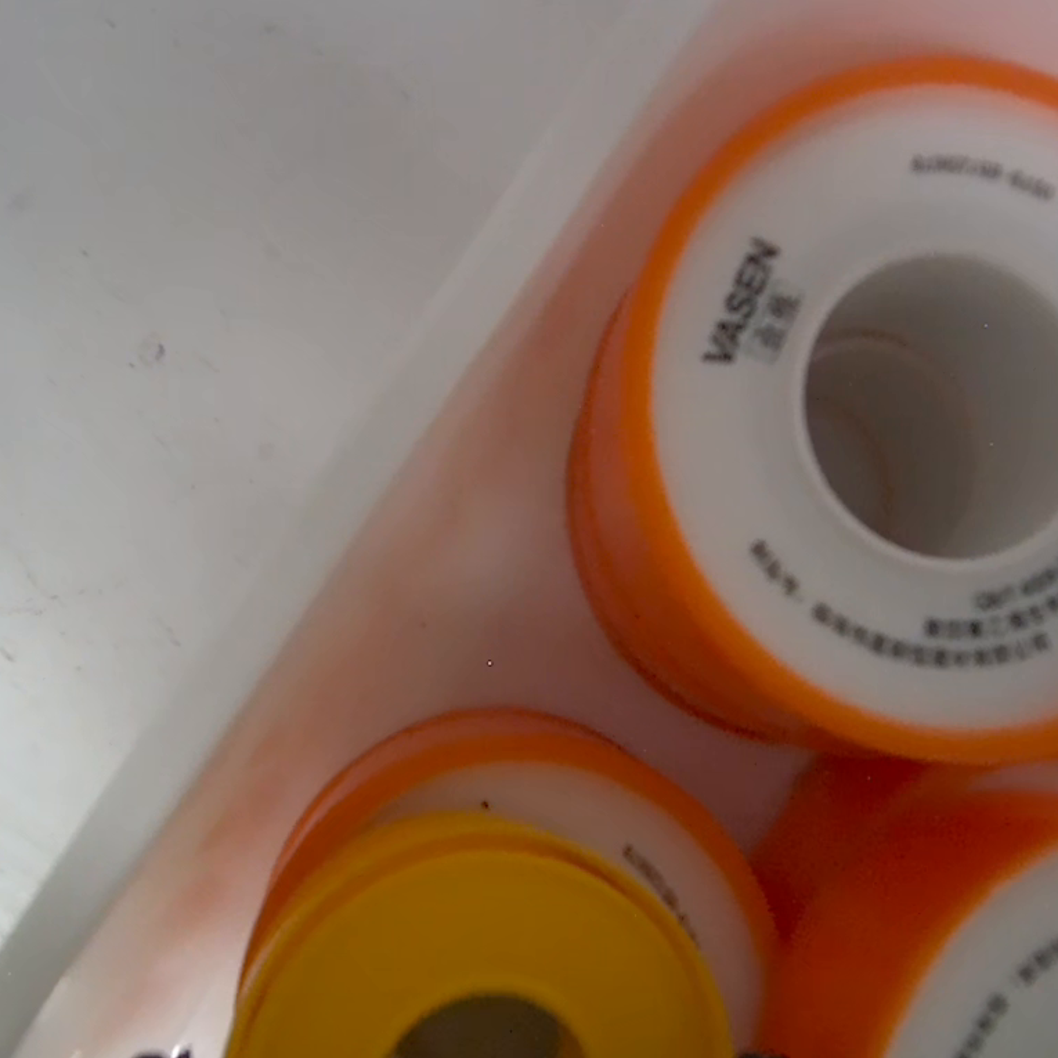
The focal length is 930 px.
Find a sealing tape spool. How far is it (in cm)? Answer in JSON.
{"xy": [993, 241], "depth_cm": 10.0}
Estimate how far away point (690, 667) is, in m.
0.111
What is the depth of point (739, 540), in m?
0.096
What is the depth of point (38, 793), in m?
0.140
